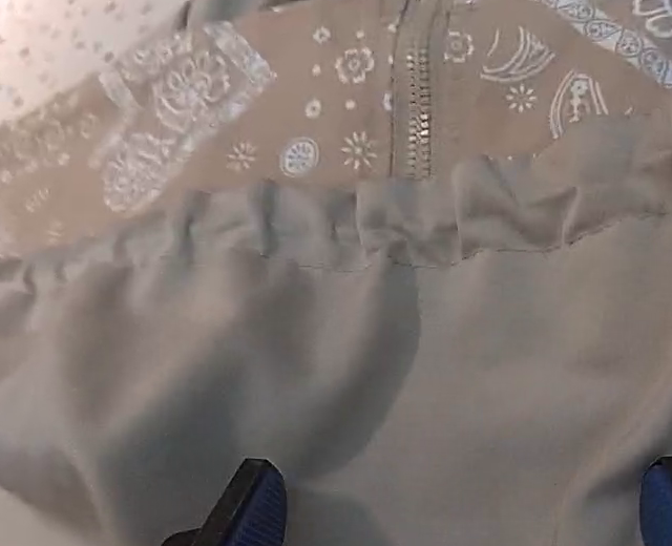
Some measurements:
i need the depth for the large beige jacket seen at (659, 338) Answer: 115 mm.
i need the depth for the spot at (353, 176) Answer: 172 mm.
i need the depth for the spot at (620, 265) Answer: 127 mm.
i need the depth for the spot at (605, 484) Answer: 107 mm.
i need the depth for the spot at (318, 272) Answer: 164 mm.
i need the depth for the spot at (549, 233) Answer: 141 mm.
